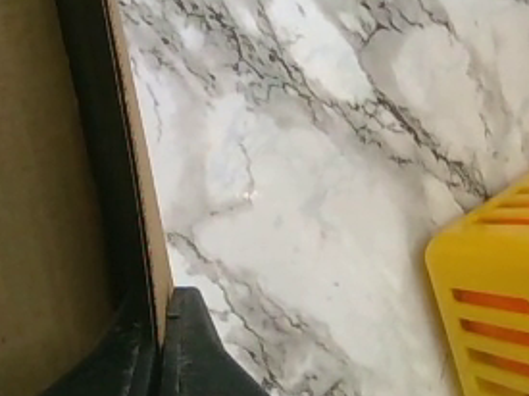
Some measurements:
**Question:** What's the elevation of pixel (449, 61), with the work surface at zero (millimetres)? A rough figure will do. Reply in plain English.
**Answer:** It's 0 mm up.

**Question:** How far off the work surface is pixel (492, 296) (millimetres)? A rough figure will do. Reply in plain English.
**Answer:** Its height is 43 mm.

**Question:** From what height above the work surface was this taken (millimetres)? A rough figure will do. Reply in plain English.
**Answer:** The camera is at 232 mm.

